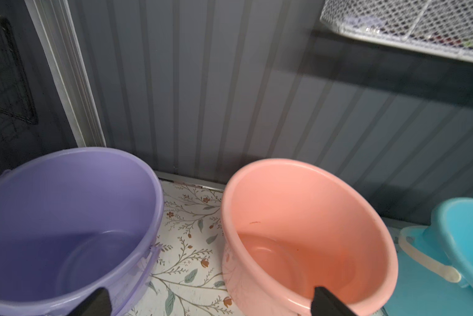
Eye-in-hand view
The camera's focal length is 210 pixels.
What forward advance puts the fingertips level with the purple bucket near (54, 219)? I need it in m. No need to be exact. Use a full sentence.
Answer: Measured along the approach axis, the fingertips are short of the purple bucket near (54, 219) by 0.20m.
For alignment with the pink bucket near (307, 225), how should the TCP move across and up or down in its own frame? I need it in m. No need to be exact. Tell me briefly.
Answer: You'd move 0.18m right and 0.15m down.
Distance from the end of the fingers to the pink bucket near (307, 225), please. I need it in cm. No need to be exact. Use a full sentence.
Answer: Measured at the fingertips, my distance to the pink bucket near (307, 225) is 33cm.
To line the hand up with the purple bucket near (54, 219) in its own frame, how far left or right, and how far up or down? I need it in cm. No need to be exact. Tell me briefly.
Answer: Move the gripper 24cm left and 11cm down.
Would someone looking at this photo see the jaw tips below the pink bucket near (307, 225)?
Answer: Yes.
